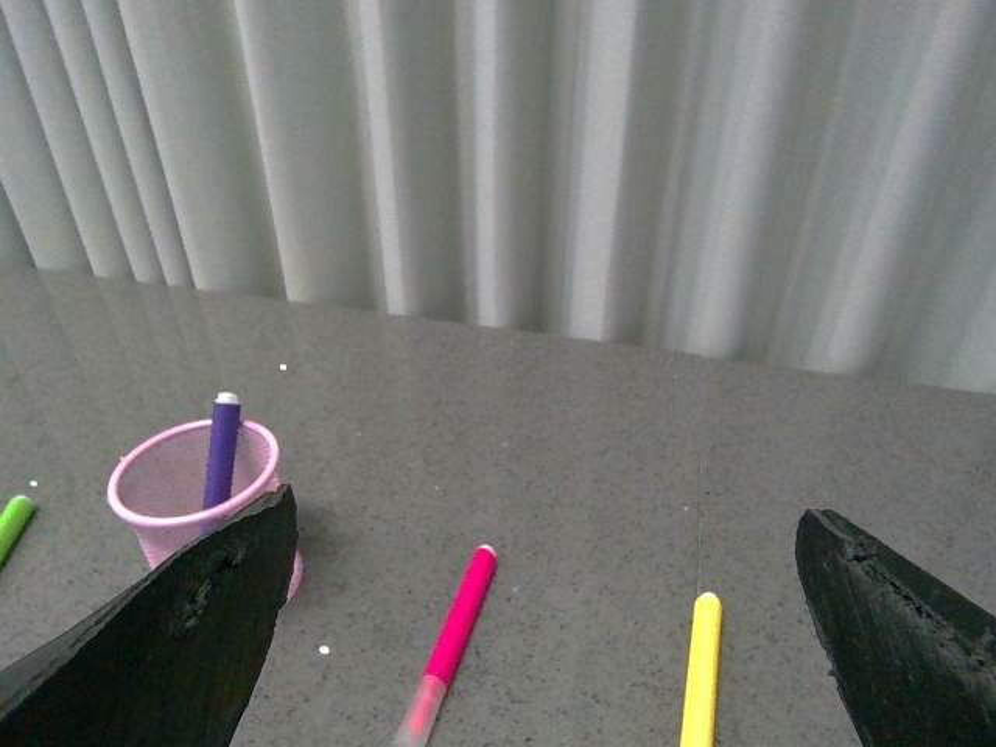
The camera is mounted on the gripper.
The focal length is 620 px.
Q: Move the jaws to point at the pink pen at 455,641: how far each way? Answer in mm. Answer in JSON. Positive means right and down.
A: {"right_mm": -32, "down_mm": 229}
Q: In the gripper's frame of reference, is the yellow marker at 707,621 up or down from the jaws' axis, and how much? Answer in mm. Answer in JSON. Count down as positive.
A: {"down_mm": 228}
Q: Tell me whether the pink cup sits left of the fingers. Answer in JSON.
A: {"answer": true}
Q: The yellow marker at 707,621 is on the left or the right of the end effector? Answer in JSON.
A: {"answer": "right"}
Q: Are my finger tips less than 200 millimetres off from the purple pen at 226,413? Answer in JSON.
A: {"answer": false}
